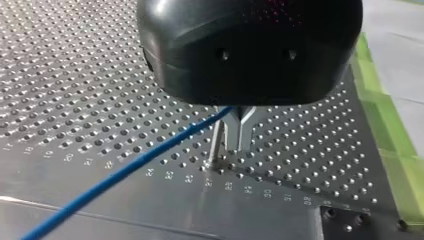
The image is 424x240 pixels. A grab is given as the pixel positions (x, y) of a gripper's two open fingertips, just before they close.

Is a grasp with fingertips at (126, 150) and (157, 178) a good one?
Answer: Yes

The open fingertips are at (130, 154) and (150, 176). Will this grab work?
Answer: Yes

